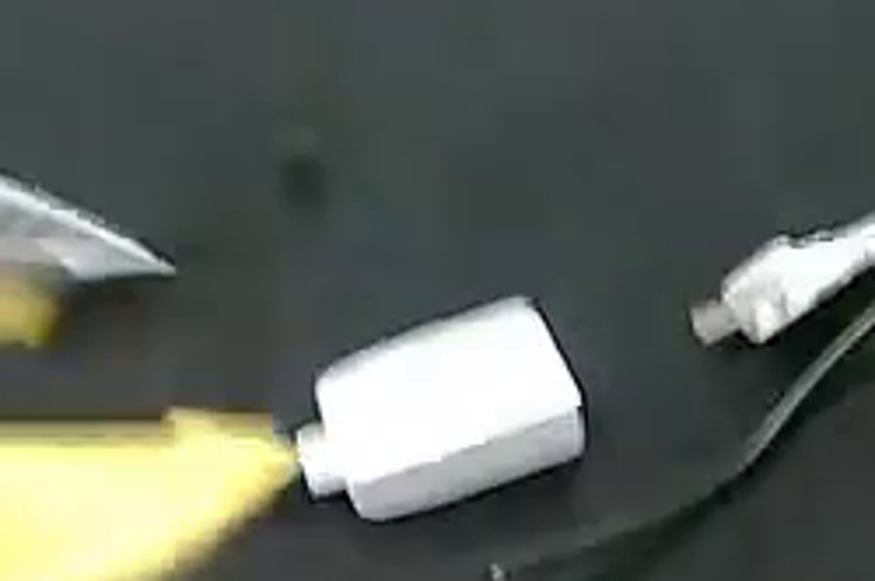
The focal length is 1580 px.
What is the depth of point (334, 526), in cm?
32.5
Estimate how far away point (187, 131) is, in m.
0.385
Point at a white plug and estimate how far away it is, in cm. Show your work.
Location: (477, 372)
Edge pixels: (302, 459), (568, 370)
Apparent span = √((568 - 302)² + (459 - 370)²) = 280 px
Actual span ≈ 5.8 cm
Depth = focal length × actual span / apparent span = 1580 × 5.8 / 280 = 32.7 cm
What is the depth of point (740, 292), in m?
0.331
